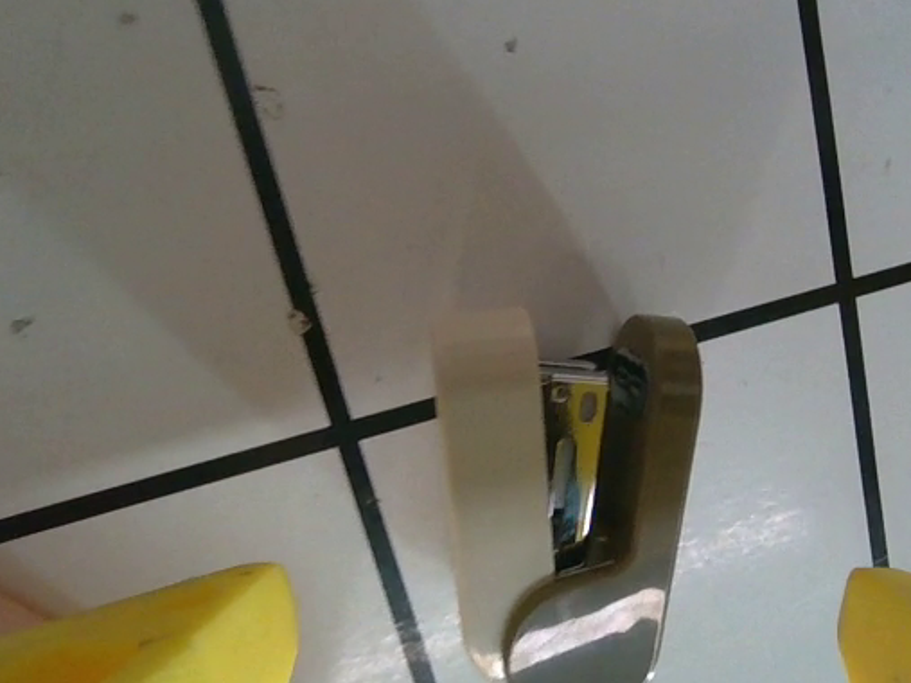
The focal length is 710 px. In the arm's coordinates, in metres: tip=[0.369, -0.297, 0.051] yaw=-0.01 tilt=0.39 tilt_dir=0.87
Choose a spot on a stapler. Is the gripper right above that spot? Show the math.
Stapler: at (565, 527)
Going straight down, the gripper lands at: (538, 545)
Gap right in the picture ≈ 0.005 m
Gap up in the picture ≈ 0.001 m
Picture right, in the arm's axes = (cos(yaw), sin(yaw)) = (cos(-0.01), sin(-0.01)) = (1.000, -0.010)
Picture up, in the arm's axes = (-sin(yaw), cos(yaw)) = (0.010, 1.000)
Move = gap right · picture right + gap up · picture up = 0.005 · (1.000, -0.010) + 0.001 · (0.010, 1.000) = (0.005, 0.001) m
New position = tip + move = (0.369, -0.297) + (0.005, 0.001) = (0.374, -0.296) m
Length of the move = √(0.005² + 0.001²) = 0.005 m
Lined up (within 0.02 m)? 0.005 < 0.02, so yes
